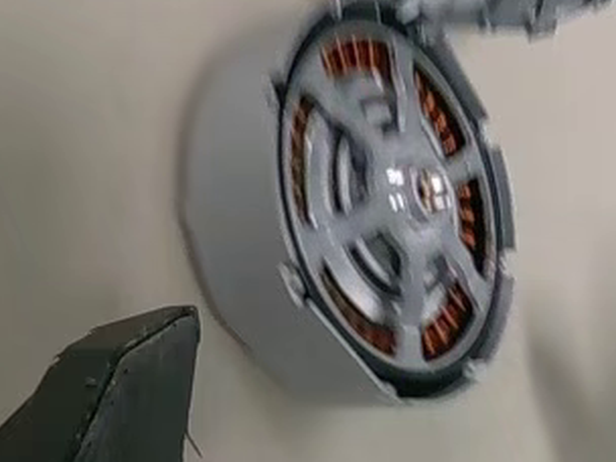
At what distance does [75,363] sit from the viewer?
81mm

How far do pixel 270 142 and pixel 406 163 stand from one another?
0.043m

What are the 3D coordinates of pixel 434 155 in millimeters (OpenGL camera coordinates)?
(31, 19, -196)

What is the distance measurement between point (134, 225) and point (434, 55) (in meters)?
0.092

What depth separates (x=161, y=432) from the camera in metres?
0.090

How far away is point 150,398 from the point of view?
8.6 cm

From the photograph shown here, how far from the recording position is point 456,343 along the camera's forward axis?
186mm

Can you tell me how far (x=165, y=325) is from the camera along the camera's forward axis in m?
0.095

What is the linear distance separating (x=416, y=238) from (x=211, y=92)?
0.183 ft

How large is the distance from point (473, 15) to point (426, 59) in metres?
0.016

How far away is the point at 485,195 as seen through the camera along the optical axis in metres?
0.211

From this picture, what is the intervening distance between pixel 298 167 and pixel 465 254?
0.059 m

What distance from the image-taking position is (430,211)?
0.190m

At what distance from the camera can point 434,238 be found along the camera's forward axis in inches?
7.41

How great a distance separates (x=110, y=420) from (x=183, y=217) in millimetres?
94

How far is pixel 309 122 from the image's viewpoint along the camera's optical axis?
16.4 centimetres

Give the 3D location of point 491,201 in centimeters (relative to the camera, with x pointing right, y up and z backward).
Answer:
(4.9, 0.8, -21.2)

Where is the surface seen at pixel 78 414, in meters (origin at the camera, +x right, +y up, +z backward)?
(-0.020, -0.016, -0.072)
